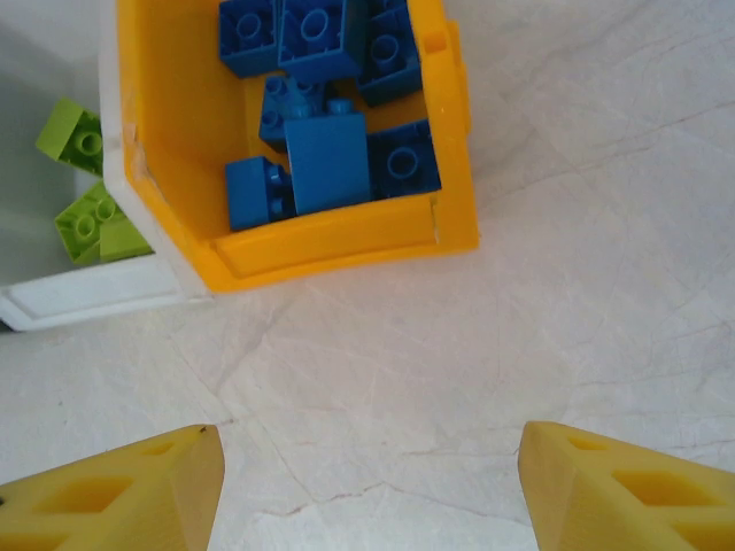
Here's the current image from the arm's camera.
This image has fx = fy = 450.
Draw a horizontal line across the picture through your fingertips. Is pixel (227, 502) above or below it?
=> Pixel (227, 502) appears below the fingertips in the picture.
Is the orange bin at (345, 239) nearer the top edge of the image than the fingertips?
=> Yes.
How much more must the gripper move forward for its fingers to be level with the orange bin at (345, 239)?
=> Still 99 mm.
